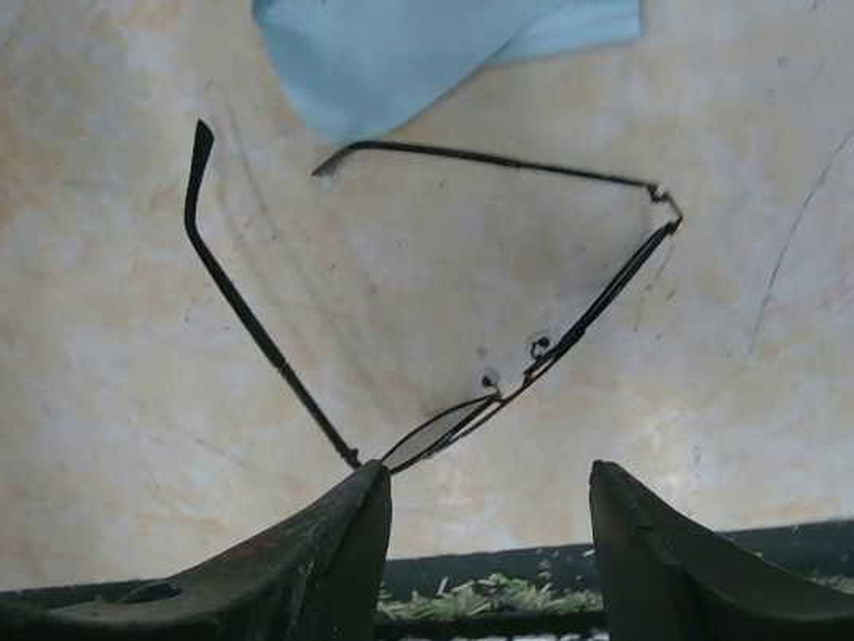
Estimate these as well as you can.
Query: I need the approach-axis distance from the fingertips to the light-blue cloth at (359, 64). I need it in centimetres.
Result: It's 14.0 cm.
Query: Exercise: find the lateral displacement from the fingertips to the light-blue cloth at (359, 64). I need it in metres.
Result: Just about 0.047 m left.
